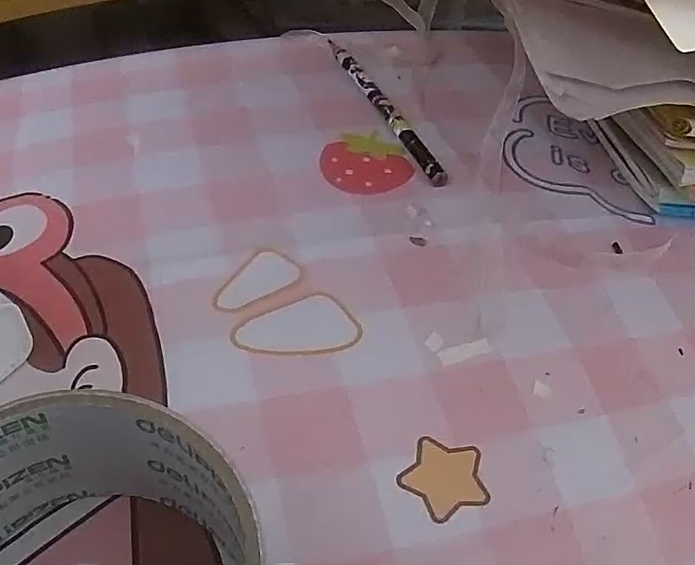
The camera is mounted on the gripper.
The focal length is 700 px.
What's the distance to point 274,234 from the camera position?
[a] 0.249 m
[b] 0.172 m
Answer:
[a]
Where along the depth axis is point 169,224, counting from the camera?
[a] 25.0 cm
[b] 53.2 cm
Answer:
[a]
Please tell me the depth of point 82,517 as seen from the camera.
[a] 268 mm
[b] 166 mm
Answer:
[b]
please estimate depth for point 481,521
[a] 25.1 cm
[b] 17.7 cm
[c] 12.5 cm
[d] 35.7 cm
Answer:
[b]
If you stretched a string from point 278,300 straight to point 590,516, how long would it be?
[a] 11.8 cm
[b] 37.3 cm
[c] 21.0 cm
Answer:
[a]
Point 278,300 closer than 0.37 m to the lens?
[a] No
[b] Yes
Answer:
[b]
